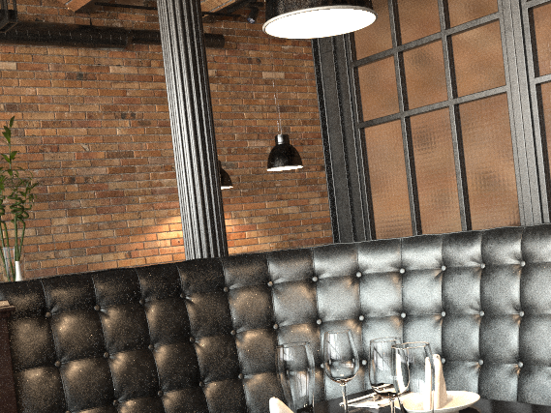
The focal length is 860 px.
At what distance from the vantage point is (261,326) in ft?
11.1

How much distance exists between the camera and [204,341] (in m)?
3.31

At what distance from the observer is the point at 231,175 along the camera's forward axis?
8820 mm

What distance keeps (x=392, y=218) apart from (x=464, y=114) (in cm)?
66

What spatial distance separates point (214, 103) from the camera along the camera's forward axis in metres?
8.78

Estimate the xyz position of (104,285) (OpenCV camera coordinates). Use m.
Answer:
(-0.62, 0.29, 3.16)

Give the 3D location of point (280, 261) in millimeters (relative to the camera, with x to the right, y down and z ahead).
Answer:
(20, 223, 3462)

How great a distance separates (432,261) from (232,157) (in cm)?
573

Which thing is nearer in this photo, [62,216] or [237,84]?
[62,216]

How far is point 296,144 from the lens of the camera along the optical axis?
9309 mm

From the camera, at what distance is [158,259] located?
8246 millimetres

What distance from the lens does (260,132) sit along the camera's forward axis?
9051 millimetres

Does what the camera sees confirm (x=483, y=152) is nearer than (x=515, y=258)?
No

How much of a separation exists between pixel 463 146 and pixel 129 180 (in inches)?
195

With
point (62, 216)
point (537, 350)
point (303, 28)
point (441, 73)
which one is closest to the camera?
point (303, 28)

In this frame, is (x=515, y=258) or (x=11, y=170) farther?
(x=11, y=170)

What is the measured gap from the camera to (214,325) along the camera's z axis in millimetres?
3343

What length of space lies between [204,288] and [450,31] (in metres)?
1.54

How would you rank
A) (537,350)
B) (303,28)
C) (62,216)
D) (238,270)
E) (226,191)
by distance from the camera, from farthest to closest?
1. (226,191)
2. (62,216)
3. (238,270)
4. (537,350)
5. (303,28)

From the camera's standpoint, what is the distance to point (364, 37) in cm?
420

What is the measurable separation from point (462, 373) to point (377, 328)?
40cm

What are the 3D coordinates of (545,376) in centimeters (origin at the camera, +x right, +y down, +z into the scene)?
(89, 56, 277)

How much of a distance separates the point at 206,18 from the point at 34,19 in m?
1.68
